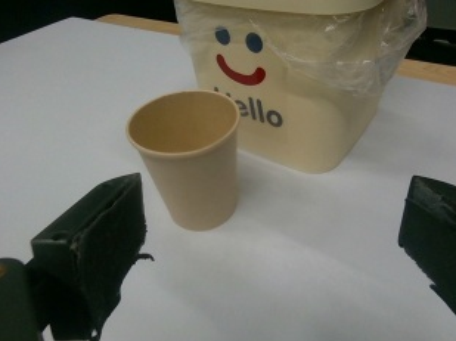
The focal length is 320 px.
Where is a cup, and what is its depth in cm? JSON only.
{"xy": [188, 167], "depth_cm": 18.4}
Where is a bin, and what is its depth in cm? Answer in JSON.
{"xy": [297, 81], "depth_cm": 22.0}
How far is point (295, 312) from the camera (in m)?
0.189
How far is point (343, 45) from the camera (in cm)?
18.9
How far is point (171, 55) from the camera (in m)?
0.484
